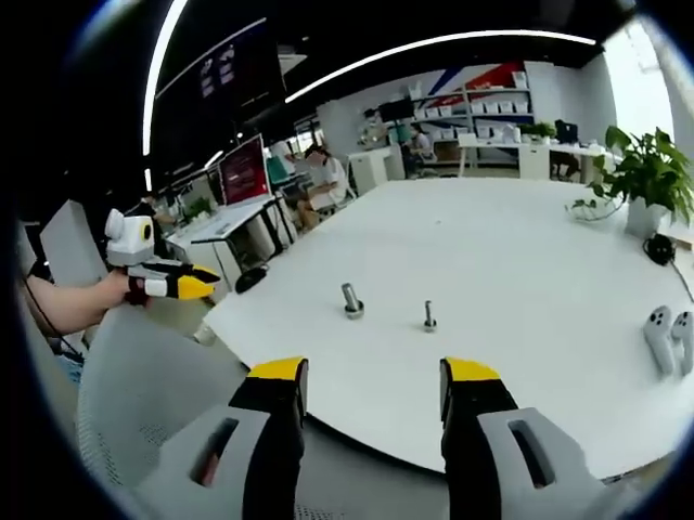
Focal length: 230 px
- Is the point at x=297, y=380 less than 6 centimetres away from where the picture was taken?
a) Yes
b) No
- b
